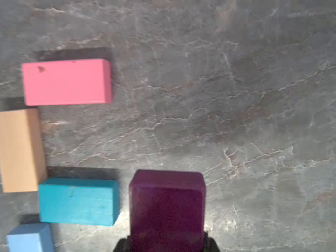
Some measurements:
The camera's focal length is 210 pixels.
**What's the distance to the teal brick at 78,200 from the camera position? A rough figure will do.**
17cm

